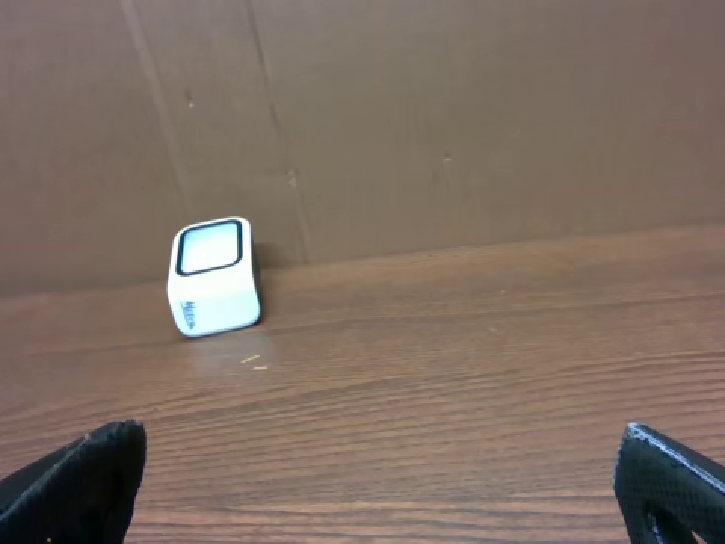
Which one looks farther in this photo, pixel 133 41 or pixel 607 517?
pixel 133 41

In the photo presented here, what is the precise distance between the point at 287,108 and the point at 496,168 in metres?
0.257

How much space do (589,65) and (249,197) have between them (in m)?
0.426

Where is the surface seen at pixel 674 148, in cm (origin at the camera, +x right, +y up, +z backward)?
(35.9, 14.2, -54.9)

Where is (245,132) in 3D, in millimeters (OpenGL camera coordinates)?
(-141, 169, -595)

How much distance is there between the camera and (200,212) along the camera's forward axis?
2.128 feet

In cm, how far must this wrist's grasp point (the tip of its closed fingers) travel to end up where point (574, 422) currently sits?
28.6

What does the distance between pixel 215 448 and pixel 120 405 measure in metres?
0.128

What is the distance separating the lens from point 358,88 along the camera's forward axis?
0.559 metres

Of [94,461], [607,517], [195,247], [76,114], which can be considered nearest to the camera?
[94,461]

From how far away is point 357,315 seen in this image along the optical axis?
0.516 meters

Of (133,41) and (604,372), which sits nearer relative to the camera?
(604,372)

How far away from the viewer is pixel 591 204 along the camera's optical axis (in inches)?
23.12

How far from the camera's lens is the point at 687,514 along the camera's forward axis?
0.236ft

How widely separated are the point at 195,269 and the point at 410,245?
0.871 feet

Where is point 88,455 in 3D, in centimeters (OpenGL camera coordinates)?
(-4.5, -3.0, -8.1)

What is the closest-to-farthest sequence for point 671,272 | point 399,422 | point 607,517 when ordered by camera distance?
point 607,517
point 399,422
point 671,272

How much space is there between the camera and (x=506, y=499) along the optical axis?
0.948 ft

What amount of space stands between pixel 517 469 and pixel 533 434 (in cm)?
3.3

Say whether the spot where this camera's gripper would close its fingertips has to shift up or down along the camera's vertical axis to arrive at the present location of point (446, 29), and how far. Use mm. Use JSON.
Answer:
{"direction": "up", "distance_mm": 296}

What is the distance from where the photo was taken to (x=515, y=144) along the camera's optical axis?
0.567 metres

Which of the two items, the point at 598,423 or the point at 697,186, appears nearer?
the point at 598,423

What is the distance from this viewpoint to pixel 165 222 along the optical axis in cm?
66.1

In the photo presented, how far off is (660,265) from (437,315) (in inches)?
9.56

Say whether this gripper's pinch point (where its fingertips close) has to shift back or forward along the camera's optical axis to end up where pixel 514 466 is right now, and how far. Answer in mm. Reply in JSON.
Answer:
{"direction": "forward", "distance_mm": 214}

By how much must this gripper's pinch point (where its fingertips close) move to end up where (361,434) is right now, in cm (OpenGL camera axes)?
(-0.3, -8.4, -26.4)

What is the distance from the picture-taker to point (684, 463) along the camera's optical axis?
0.073 metres
